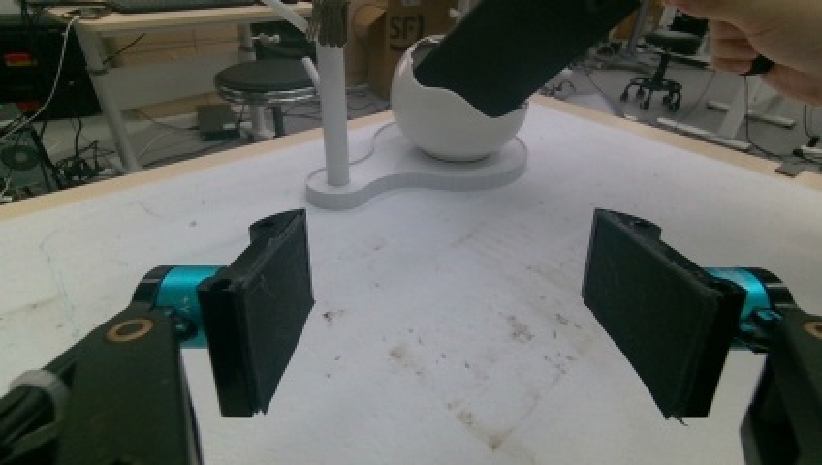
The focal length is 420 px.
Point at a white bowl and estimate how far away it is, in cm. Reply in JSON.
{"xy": [456, 121], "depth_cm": 37.0}
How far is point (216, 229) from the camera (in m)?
0.330
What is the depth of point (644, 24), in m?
3.649
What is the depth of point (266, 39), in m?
1.848
